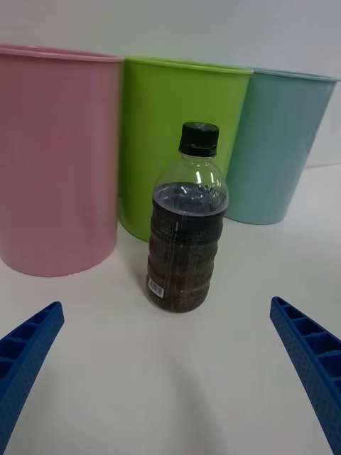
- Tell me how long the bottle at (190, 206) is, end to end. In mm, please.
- 182 millimetres
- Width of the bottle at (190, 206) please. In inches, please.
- 2.4 inches
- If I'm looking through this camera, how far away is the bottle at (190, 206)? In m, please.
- 0.227 metres
